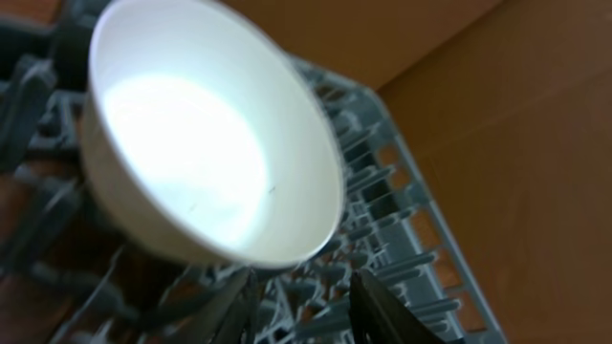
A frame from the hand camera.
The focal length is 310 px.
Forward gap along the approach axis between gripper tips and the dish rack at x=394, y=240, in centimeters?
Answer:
25.6 cm.
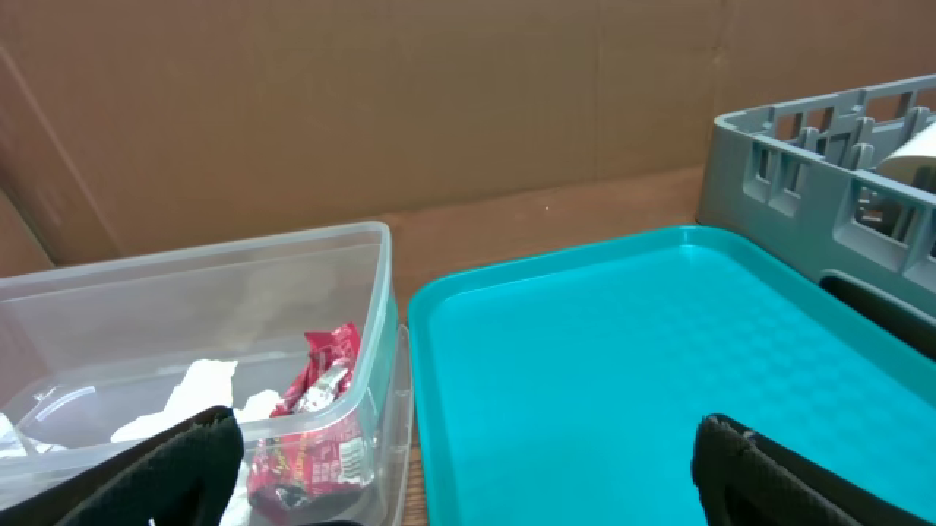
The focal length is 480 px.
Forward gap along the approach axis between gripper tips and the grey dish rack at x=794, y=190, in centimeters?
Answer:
28.1 cm.
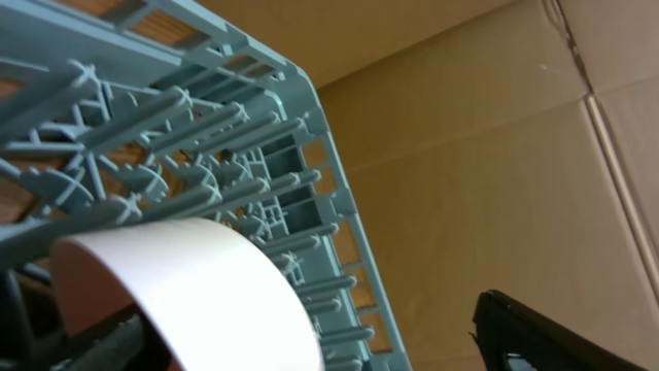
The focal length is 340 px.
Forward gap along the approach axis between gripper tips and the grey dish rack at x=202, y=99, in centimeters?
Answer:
22.9 cm.
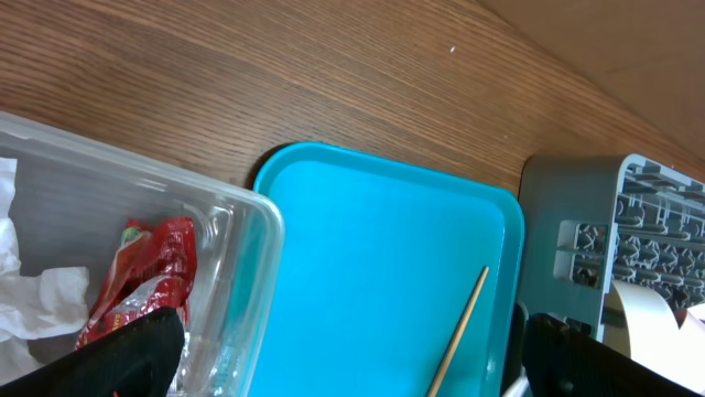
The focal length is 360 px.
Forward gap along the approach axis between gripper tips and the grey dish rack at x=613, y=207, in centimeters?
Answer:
22.3 cm.
